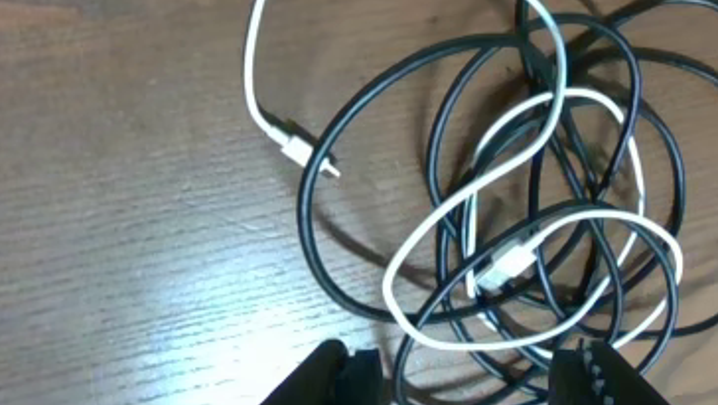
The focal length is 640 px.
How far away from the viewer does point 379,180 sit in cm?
26.7

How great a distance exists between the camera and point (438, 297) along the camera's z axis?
268mm

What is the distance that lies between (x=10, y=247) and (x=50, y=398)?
0.057m

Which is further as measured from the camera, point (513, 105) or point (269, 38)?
point (513, 105)

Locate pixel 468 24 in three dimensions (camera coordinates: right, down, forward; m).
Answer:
(0.046, -0.075, 0.261)

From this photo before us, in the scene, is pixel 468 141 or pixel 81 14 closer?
pixel 81 14

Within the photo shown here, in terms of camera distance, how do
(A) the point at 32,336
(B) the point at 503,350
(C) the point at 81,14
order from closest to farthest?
(C) the point at 81,14 < (A) the point at 32,336 < (B) the point at 503,350

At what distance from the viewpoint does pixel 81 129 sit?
23.8 cm

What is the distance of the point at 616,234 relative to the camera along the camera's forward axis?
0.301 meters

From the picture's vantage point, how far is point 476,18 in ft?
0.859

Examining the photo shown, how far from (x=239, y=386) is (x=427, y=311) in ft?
0.262

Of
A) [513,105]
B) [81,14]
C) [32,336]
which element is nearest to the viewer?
[81,14]

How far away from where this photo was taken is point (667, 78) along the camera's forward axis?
0.289 metres

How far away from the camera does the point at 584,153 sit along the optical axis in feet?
0.918

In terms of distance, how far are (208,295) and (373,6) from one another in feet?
0.422

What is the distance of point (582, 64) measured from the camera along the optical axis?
0.276 m

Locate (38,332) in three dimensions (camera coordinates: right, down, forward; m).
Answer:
(-0.111, 0.045, 0.250)

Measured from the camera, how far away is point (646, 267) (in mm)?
307

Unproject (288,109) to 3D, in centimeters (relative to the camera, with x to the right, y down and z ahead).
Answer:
(-2.6, -3.6, 25.3)

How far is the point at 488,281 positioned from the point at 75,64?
179mm

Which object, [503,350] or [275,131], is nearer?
[275,131]

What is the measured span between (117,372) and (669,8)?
0.928ft

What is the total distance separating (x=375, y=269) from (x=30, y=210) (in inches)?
4.97
